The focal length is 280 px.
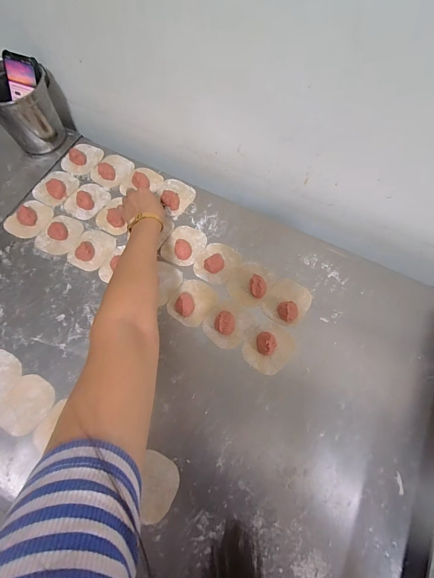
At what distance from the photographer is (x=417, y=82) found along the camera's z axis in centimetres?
37.9

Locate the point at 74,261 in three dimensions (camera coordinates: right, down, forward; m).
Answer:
(-0.270, -0.053, 0.532)

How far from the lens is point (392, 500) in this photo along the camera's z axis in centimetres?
42.8

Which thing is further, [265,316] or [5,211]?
[5,211]

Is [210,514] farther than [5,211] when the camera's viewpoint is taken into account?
No

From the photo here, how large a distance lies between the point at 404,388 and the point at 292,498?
247 mm

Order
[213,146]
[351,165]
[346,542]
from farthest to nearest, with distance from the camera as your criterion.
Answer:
1. [213,146]
2. [351,165]
3. [346,542]

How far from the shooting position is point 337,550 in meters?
0.408

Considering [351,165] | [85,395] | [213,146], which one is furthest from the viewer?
[213,146]

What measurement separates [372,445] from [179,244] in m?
0.454

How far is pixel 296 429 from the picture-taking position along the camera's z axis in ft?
1.489

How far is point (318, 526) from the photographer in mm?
417

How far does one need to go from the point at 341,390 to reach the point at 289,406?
0.090m

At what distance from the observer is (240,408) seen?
1.514 feet

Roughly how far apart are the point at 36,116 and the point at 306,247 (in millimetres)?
630

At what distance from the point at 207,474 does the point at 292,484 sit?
12.4 cm

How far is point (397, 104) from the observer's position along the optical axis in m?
0.406

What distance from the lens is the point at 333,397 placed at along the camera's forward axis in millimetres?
469

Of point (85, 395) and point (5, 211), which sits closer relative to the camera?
point (85, 395)

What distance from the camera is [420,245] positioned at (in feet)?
1.729

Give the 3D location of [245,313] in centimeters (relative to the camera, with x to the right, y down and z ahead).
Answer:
(5.1, 4.3, 51.1)

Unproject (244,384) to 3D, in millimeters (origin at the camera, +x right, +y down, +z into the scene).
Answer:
(45, 154, 473)

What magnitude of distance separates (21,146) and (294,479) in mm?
807
